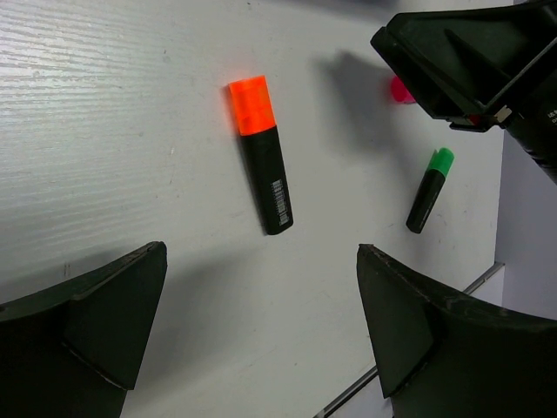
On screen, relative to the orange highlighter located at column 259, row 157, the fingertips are lower.
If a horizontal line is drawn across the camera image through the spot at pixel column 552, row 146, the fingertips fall below it.
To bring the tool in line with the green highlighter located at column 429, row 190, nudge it right.
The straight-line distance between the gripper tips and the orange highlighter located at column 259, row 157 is 8.8 cm.
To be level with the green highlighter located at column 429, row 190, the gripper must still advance 18.3 cm.
